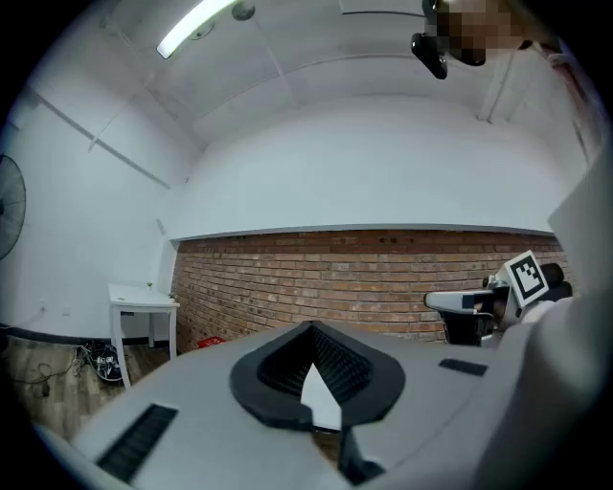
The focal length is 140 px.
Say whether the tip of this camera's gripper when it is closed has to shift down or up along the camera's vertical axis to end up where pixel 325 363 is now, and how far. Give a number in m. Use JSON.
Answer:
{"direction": "down", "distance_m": 0.029}

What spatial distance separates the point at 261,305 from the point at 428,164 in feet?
5.053

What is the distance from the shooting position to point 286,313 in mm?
906

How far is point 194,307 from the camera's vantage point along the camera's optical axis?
1.185 m

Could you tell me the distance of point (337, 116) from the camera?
3.633 feet

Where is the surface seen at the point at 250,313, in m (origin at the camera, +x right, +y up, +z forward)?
(-0.434, -0.502, 0.983)

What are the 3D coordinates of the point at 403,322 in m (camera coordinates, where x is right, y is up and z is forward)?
(0.542, -0.432, 0.681)

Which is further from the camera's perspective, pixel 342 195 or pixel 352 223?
pixel 342 195

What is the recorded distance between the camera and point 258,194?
3.580ft

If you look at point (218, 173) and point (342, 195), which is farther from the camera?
point (218, 173)

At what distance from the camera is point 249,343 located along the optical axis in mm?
75

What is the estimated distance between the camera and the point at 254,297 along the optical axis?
1.012 meters

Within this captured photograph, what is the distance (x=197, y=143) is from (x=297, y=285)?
2780 millimetres

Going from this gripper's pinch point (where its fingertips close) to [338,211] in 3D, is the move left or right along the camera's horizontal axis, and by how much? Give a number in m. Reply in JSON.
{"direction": "right", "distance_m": 0.172}

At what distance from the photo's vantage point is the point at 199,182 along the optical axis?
153.8cm

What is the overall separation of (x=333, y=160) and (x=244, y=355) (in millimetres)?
1153

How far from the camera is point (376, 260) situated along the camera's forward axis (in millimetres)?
830

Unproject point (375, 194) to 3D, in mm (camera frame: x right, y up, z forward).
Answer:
(405, 312, 795)

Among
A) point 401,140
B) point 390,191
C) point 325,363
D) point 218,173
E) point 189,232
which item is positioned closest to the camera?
point 325,363

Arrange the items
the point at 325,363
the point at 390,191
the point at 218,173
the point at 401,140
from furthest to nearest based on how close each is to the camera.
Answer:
1. the point at 218,173
2. the point at 401,140
3. the point at 390,191
4. the point at 325,363

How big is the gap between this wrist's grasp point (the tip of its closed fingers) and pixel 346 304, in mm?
792

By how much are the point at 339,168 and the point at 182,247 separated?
2.028m

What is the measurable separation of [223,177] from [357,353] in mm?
1795

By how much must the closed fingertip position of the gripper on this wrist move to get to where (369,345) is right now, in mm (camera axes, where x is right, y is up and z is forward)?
(26, -2, -41)

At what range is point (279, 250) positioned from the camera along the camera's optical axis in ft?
3.467

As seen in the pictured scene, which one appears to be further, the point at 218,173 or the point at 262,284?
the point at 218,173

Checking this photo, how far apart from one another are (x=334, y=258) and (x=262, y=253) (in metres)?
0.555
